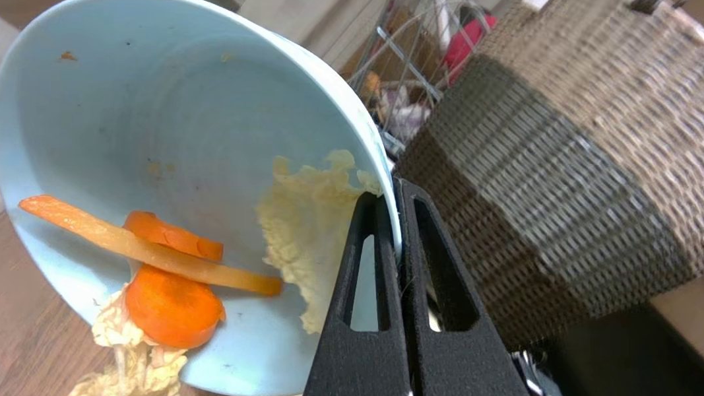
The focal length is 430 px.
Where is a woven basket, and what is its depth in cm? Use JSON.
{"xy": [568, 173], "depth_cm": 47.0}
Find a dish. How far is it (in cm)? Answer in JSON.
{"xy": [152, 127], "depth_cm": 15.0}
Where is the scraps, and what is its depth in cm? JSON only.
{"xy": [169, 305], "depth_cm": 14.1}
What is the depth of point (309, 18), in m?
1.235
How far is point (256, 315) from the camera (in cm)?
16.6
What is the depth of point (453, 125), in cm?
56.7
